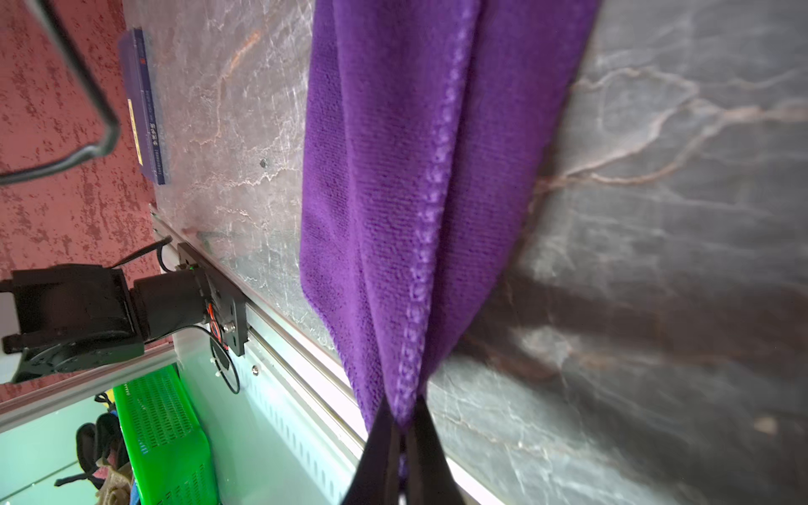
Query: in my own camera frame should I move up or down so I'm pointing straight at the cloth at column 424, row 239
Answer in a sentence.
Result: To point right at the cloth at column 424, row 239, the image-frame shift for the gripper is up.
Query: Report the distance the cloth at column 424, row 239 lies ahead of the fingertips along the gripper's heading. Answer in a sentence.
Result: Moving straight along its axis, the tool tip reaches the level of the cloth at column 424, row 239 after 0.8 in.
